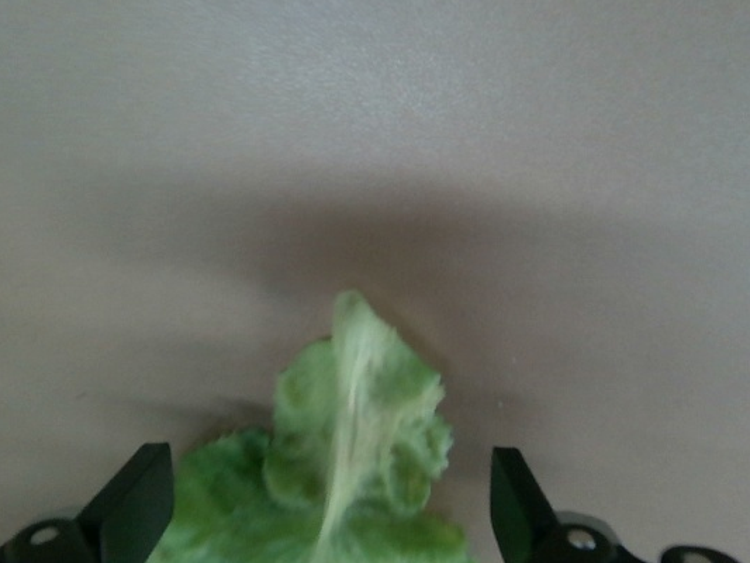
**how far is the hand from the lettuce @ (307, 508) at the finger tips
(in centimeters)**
3.5 cm

